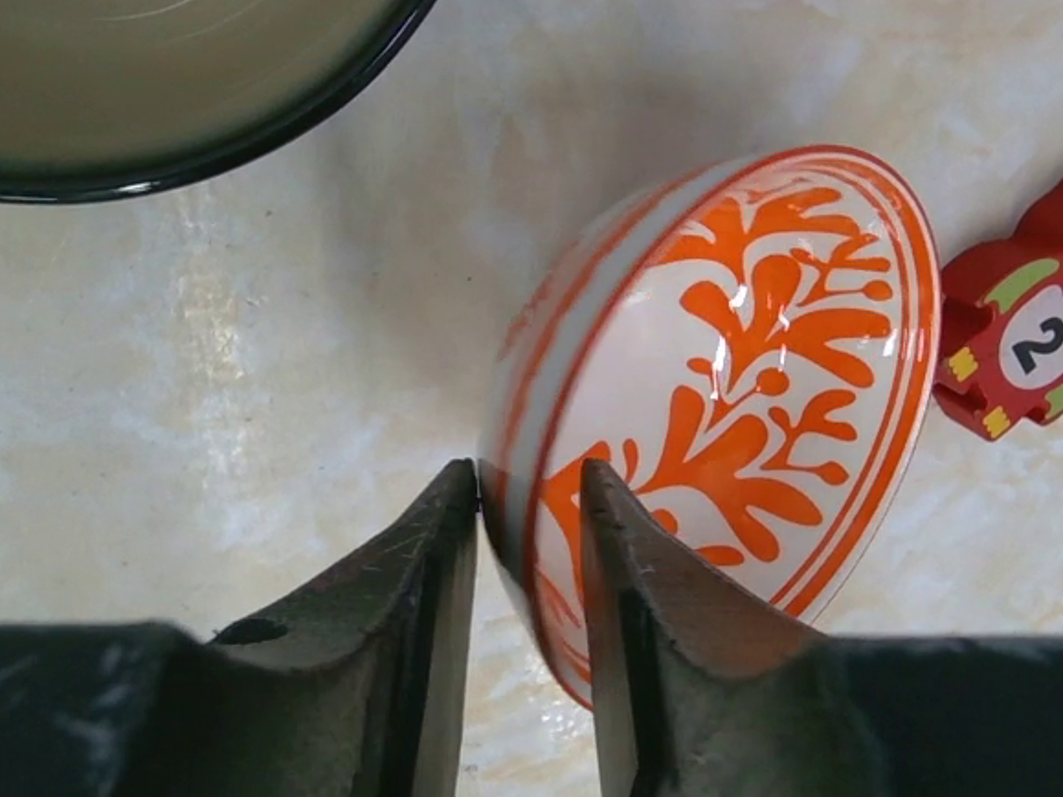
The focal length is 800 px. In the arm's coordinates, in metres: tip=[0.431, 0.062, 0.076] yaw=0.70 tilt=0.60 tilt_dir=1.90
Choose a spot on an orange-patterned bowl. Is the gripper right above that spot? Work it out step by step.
Orange-patterned bowl: at (727, 395)
Where the gripper would land: (528, 473)
Error right in the picture ≈ 0.052 m
Error up in the picture ≈ 0.002 m
Picture right, in the arm's axes = (cos(yaw), sin(yaw)) = (cos(0.70), sin(0.70)) = (0.765, 0.644)
Picture up, in the arm's axes = (-sin(yaw), cos(yaw)) = (-0.644, 0.765)
Move = error right × picture right + error up × picture up = 0.052 × (0.765, 0.644) + 0.002 × (-0.644, 0.765) = (0.038, 0.035) m
Target = tip + move = (0.431, 0.062) + (0.038, 0.035) = (0.469, 0.097) m
Length of the move = √(0.038² + 0.035²) = 0.052 m
Lined up (within 0.02 m)? 0.052 ≥ 0.02, so no
